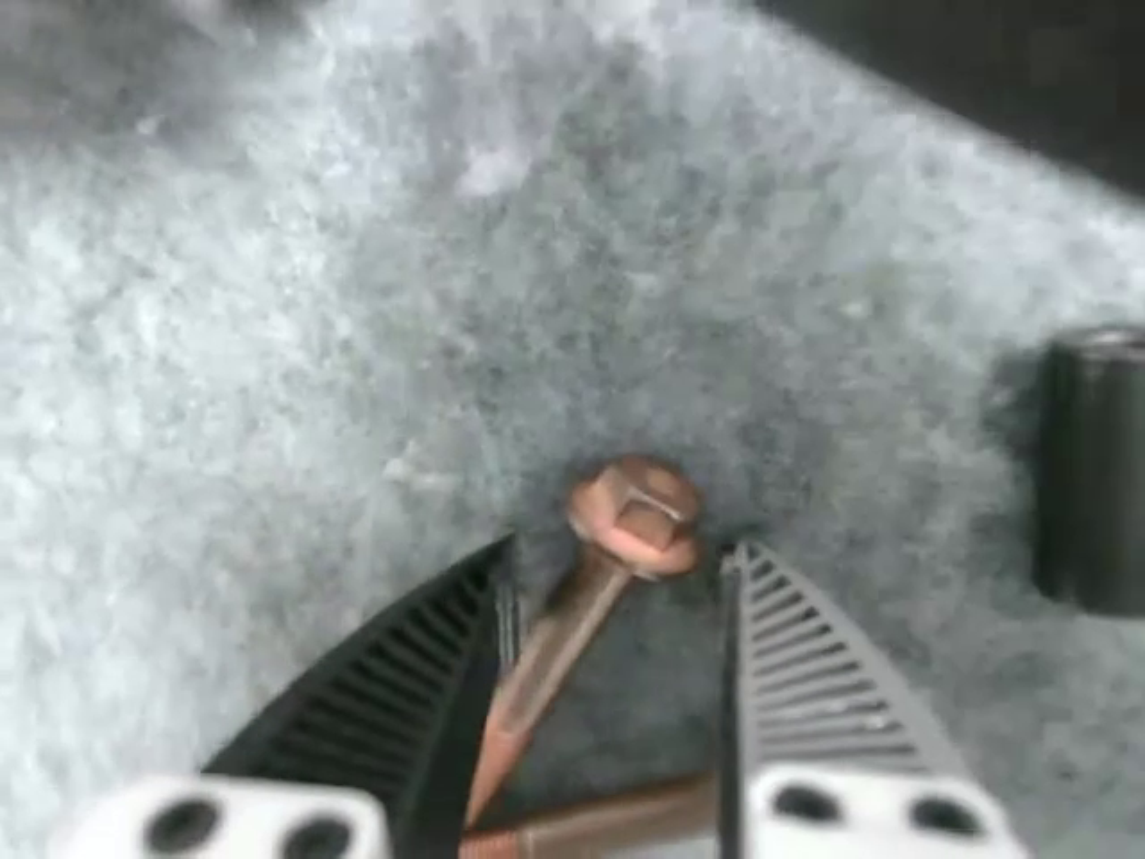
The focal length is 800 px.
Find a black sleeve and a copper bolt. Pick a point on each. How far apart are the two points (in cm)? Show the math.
Black sleeve: at (1092, 467), depth ≈ 11.1 cm
Copper bolt: at (573, 629), depth ≈ 13.0 cm
Gap in the image plane ≈ 7.6 cm
Depth gap = 13.0 - 11.1 = 1.9 cm
Straight-line distance = sqrt(gap in the image plane^2 + depth gap^2) = sqrt(7.6^2 + 1.9^2) = 7.8 cm
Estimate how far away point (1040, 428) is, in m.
0.120
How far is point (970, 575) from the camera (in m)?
0.127
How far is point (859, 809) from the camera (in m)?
0.073
